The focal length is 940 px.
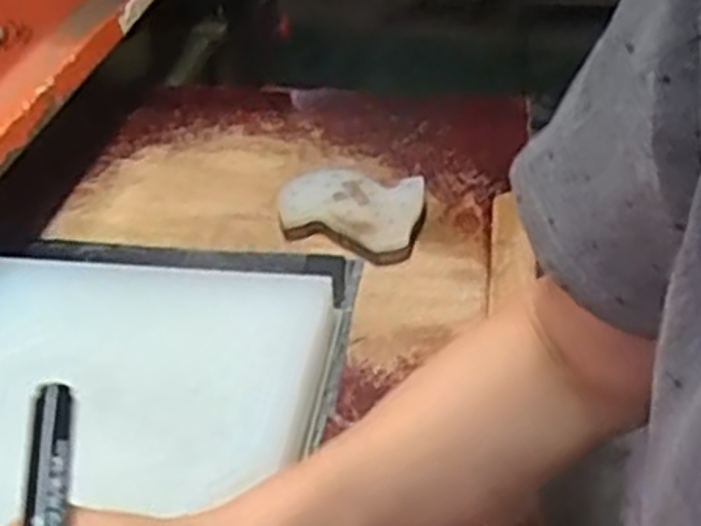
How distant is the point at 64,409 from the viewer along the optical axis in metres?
0.335

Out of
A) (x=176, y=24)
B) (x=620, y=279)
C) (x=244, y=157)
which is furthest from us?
(x=176, y=24)

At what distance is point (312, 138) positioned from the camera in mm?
880

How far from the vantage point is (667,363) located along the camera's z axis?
0.314m

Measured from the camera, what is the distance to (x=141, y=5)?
87.8 centimetres

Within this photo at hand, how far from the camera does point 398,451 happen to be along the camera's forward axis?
0.389 meters

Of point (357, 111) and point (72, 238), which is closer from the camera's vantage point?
point (72, 238)

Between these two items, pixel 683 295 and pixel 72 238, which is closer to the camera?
pixel 683 295

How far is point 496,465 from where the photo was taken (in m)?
0.398

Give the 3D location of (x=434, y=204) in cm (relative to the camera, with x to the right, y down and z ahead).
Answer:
(7.0, -4.9, 78.6)

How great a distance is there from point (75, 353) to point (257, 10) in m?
0.734

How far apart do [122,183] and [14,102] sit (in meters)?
0.144

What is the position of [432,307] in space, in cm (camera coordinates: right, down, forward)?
(5.9, 3.2, 67.5)

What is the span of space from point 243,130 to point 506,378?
21.29 inches

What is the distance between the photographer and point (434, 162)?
0.832 m

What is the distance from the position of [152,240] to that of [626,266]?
47.5 cm

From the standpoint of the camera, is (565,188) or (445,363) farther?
(445,363)

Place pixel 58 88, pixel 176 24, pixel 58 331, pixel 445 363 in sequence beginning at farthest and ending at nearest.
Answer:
pixel 176 24, pixel 58 88, pixel 58 331, pixel 445 363

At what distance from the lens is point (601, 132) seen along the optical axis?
33.4cm

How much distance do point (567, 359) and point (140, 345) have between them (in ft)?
0.932

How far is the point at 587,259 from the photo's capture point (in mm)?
352

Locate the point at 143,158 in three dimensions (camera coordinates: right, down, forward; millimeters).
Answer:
(-189, -95, 857)
